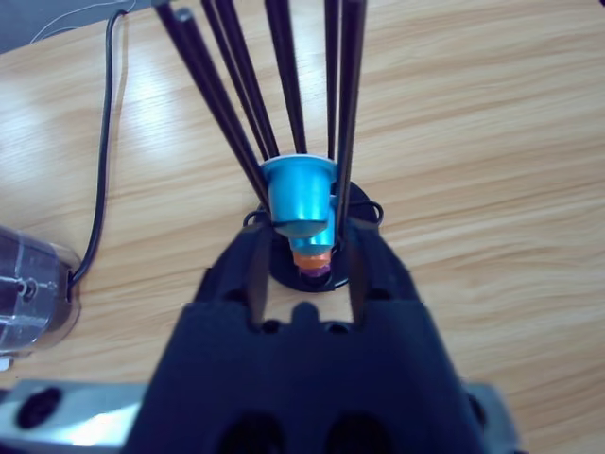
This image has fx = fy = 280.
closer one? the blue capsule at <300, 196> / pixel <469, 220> blue capsule at <300, 196>
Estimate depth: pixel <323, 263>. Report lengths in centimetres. 17.7
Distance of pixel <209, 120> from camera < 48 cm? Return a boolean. true
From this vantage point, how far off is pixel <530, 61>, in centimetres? 29.0
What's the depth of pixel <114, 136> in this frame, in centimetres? 30.1
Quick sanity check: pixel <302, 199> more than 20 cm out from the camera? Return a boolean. false
